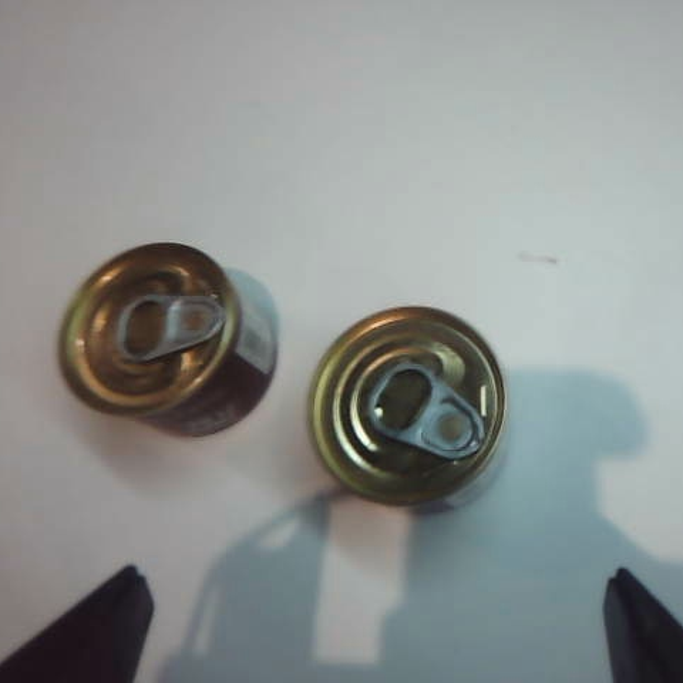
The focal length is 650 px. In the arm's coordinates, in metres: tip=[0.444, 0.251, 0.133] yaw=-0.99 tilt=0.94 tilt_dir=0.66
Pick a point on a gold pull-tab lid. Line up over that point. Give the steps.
Gold pull-tab lid: at (161, 326)
Spot straight below the gripper: (446, 597)
Gap right in the image ≈ -0.084 m
Gap up in the image ≈ 0.073 m
Image right, in the arm's axes = (cos(yaw), sin(yaw)) = (cos(-0.99), sin(-0.99)) = (0.549, -0.836)
Image up, in the arm's axes = (-sin(yaw), cos(yaw)) = (0.836, 0.549)
Move = gap right * image right + gap up * image up = -0.084 * (0.549, -0.836) + 0.073 * (0.836, 0.549) = (0.015, 0.110) m
New position = tip + move = (0.444, 0.251) + (0.015, 0.110) = (0.459, 0.361) m
Distance to move = sqrt(0.015^2 + 0.110^2) = 0.111 m
Already lined up (within 0.02 m)? 0.111 >= 0.02, so no
